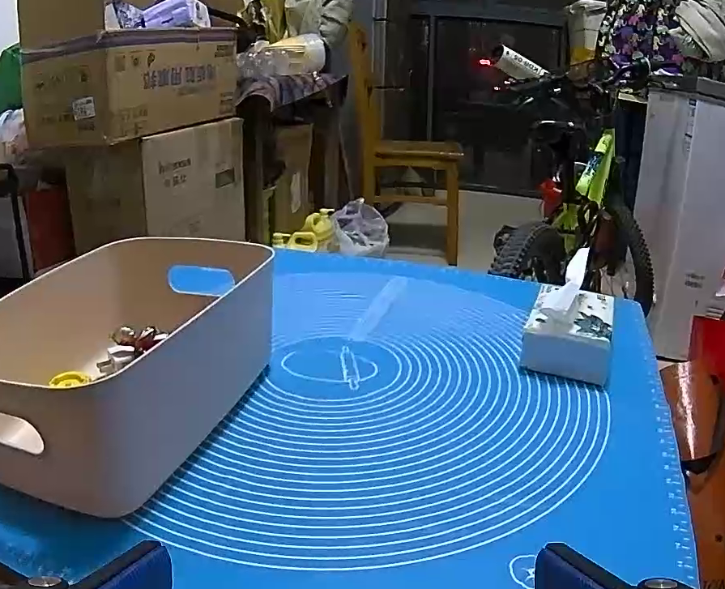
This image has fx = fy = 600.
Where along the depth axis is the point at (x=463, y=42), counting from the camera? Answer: Around 3.271 m.
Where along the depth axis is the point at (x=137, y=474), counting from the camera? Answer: Around 0.389 m.
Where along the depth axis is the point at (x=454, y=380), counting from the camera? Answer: Around 0.599 m.
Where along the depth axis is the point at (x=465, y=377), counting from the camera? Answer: Around 0.608 m.
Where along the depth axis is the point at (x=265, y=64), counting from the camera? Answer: Around 1.657 m.
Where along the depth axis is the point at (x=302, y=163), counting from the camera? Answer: Around 2.074 m.
